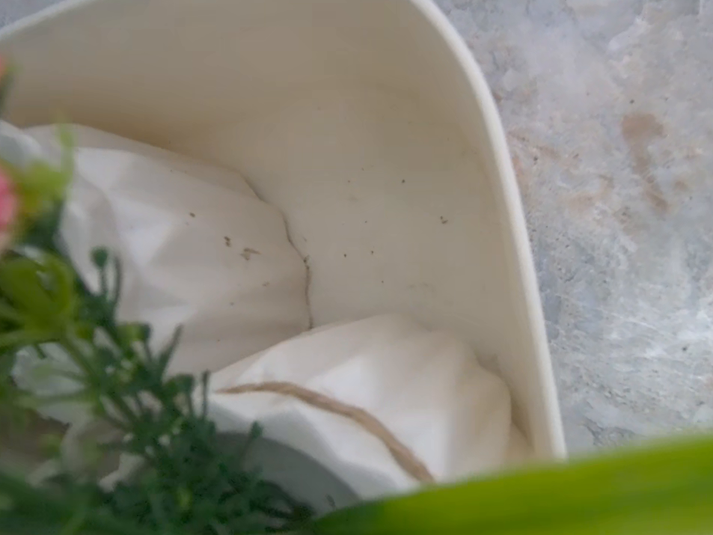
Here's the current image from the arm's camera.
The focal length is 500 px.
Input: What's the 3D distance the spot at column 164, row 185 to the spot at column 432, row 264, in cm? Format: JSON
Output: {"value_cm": 7.6}
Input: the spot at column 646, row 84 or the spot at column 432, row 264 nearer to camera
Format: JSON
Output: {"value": "spot at column 646, row 84"}
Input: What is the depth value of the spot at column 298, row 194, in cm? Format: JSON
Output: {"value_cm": 17.9}
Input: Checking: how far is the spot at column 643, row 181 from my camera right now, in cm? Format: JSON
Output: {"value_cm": 12.9}
